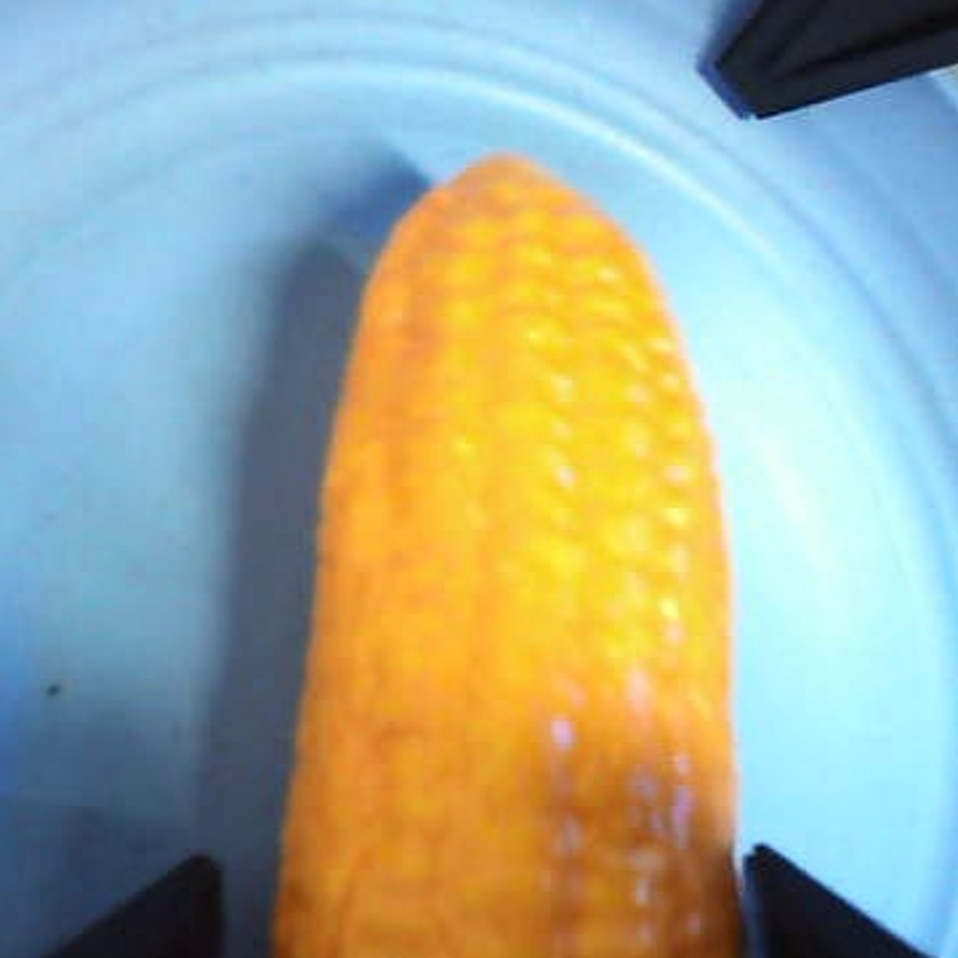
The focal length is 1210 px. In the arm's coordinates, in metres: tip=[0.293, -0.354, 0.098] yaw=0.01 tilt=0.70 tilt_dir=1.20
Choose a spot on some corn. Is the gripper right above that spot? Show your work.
Corn: pixel (504, 703)
Spot straight below the gripper: (495, 885)
Offset right in the image ~ -0.004 m
Offset up in the image ~ 0.016 m
Image right, in the arm's axes = (cos(yaw), sin(yaw)) = (cos(0.01), sin(0.01)) = (1.000, 0.010)
Image up, in the arm's axes = (-sin(yaw), cos(yaw)) = (-0.010, 1.000)
Move = offset right * image right + offset up * image up = -0.004 * (1.000, 0.010) + 0.016 * (-0.010, 1.000) = (-0.004, 0.016) m
Target = tip + move = (0.293, -0.354) + (-0.004, 0.016) = (0.289, -0.338) m
Distance to move = sqrt((-0.004)**2 + 0.016**2) = 0.016 m
Lined up (within 0.02 m)? 0.016 < 0.02, so yes
